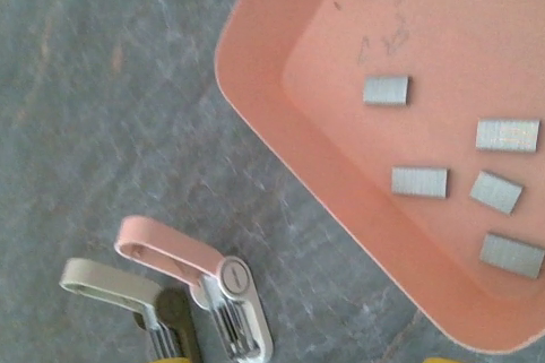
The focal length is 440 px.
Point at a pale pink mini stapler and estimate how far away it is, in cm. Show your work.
Pixel: (218, 279)
Opposite edges: (137, 216), (272, 342)
Apparent size = √((272 - 137)² + (342 - 216)²) = 185 px
True size ≈ 10.4 cm
Depth = focal length × true size / apparent size = 440 × 10.4 / 185 = 24.7 cm
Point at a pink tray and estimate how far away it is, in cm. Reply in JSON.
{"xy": [508, 31], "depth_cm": 17.5}
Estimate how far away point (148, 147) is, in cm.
31.4
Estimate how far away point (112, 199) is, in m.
0.34
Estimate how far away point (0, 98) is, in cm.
44.7
